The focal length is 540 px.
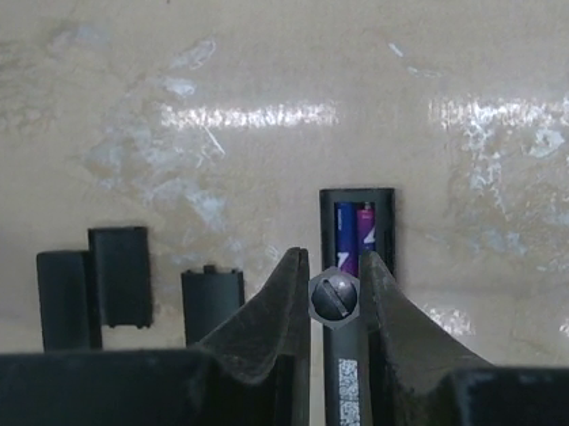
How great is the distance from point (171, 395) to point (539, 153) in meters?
0.250

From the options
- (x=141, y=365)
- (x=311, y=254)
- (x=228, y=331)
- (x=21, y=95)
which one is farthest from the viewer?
(x=21, y=95)

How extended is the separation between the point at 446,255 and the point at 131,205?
190 millimetres

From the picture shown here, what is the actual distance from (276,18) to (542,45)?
140mm

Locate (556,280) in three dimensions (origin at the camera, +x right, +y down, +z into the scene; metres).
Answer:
(0.131, 0.033, 0.247)

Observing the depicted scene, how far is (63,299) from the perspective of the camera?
345mm

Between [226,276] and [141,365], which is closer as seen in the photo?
[141,365]

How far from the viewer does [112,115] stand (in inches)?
13.24

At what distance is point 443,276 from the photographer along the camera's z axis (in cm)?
26.7

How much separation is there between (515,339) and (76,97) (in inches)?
11.54

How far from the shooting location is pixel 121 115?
13.14 inches

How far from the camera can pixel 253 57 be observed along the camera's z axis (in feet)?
0.980

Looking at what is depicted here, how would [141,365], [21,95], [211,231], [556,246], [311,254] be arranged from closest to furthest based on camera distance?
1. [141,365]
2. [556,246]
3. [311,254]
4. [211,231]
5. [21,95]

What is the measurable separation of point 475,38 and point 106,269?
24.9 centimetres

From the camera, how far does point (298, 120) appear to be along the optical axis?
0.291 m

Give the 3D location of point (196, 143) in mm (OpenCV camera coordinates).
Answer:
(-50, -41, 316)

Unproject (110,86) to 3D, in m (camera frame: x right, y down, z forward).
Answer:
(-0.105, -0.078, 0.335)

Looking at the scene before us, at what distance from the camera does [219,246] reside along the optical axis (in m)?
0.315

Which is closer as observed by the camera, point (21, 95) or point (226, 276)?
point (226, 276)

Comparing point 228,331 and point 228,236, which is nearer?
point 228,331

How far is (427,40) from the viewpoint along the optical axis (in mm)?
262

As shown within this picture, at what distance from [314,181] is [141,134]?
0.369 ft

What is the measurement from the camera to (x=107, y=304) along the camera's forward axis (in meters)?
0.340
